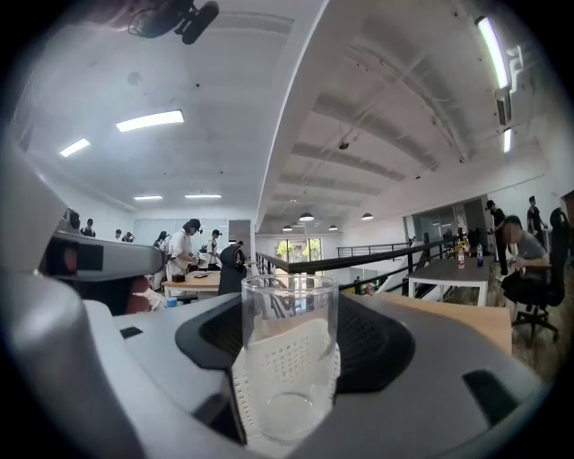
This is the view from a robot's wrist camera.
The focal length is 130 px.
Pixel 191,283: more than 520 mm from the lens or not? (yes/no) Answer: Yes.
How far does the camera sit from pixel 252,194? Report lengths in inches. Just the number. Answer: 216.4
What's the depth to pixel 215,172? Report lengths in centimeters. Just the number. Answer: 408.4
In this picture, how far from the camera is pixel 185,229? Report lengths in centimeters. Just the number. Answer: 203.2
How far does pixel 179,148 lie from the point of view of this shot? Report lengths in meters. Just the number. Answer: 2.686
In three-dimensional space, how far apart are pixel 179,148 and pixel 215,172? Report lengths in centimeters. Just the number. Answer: 146.6
